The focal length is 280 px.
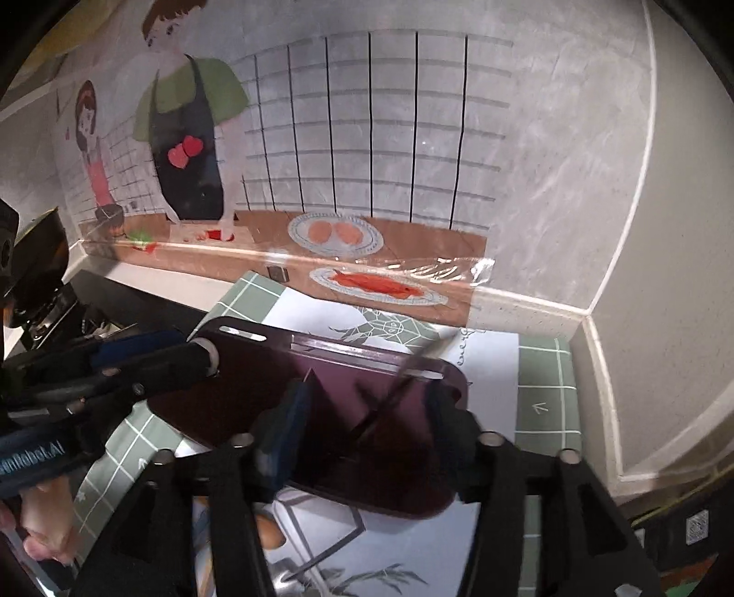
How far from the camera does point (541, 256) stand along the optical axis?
244 mm

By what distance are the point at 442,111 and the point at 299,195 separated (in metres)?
0.176

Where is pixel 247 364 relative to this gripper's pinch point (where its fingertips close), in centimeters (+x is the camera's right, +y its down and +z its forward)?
(-8.0, -0.1, 4.5)

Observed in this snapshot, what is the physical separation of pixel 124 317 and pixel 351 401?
45.1cm

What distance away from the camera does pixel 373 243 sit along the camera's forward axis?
11.92 inches

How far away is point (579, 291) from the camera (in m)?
0.249

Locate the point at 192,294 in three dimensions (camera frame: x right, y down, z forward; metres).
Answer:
(-0.278, -0.029, 0.390)

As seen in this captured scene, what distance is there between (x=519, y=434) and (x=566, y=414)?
5.3cm

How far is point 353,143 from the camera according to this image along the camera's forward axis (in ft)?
0.767

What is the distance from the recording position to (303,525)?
172mm

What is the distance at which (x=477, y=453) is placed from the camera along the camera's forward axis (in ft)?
0.238

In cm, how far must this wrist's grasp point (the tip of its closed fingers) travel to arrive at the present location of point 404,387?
3.2

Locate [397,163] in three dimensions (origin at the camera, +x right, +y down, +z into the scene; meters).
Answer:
(0.029, -0.138, 0.236)

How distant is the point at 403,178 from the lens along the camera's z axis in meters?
0.245

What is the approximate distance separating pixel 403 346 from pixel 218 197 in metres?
0.309

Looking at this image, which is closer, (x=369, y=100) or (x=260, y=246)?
(x=369, y=100)

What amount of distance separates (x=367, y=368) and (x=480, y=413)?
0.146m

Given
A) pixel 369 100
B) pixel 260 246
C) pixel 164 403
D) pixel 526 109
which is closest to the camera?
pixel 164 403

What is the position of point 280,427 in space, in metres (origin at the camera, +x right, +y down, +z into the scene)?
(-0.027, 0.037, 0.083)

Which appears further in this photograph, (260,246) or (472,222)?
(260,246)

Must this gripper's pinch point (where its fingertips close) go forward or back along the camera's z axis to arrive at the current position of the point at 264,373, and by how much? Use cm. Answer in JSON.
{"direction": "forward", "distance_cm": 4.3}

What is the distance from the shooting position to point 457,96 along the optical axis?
17.6cm

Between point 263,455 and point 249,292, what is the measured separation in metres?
0.315

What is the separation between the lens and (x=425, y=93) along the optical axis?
0.182 m

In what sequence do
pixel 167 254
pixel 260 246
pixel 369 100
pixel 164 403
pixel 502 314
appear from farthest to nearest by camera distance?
pixel 167 254
pixel 260 246
pixel 502 314
pixel 369 100
pixel 164 403

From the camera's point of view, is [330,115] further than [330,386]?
Yes

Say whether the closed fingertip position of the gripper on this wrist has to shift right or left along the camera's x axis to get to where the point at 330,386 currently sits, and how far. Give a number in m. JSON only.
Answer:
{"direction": "left", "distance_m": 0.023}
